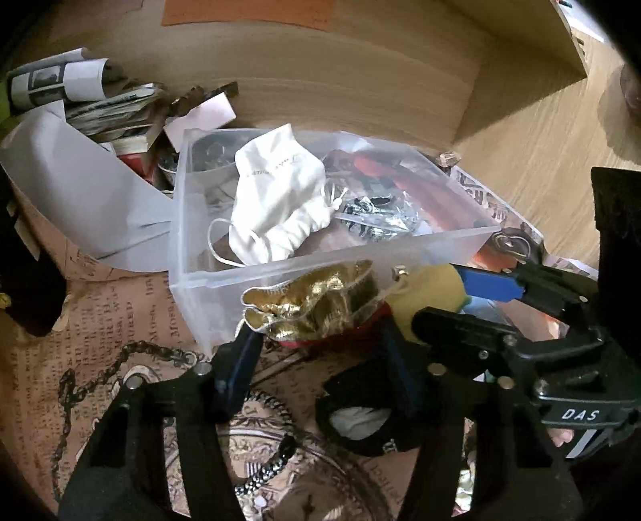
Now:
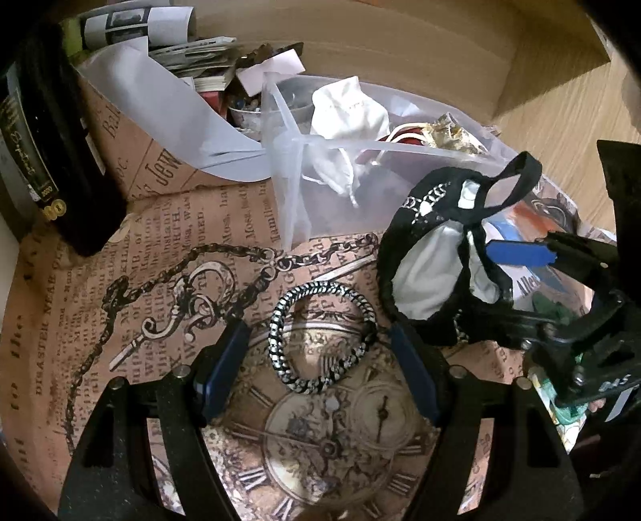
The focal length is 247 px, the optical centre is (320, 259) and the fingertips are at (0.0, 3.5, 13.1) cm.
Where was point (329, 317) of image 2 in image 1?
[252, 424]
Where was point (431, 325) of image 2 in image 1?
[361, 442]
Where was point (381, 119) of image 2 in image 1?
[315, 177]
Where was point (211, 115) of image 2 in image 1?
[134, 182]
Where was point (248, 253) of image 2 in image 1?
[172, 357]
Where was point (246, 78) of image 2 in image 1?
[172, 132]
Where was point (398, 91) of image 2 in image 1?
[342, 132]
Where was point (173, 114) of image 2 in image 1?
[92, 189]
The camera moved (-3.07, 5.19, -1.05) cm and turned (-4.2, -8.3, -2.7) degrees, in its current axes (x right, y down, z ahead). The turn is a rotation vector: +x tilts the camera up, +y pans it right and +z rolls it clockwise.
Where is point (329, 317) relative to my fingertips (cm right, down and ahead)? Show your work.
In image 1: (252, 424)
Lens distortion: too large to triangulate
Estimated depth ≈ 13.5 cm
Right of the camera = (x - centre x) * depth / focal length = (329 - 320) * 13.5 / 247 = 0.5 cm
Down from the camera = (y - centre y) * depth / focal length = (317 - 259) * 13.5 / 247 = 3.2 cm
From the fingertips = (right, down, depth) - fingertips = (0.5, 3.2, 13.5) - (0.0, 3.5, 13.1) = (0.5, -0.3, 0.4) cm
Between the fingers? yes
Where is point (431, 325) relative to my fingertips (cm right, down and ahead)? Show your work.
In image 1: (361, 442)
Lens distortion: too large to triangulate
Estimated depth ≈ 11.8 cm
Right of the camera ≈ 5.9 cm
Down from the camera ≈ 3.5 cm
From the fingertips = (right, down, depth) - fingertips = (5.9, 3.5, 11.8) - (0.0, 3.5, 13.1) = (5.9, 0.0, -1.3) cm
Between the fingers? no
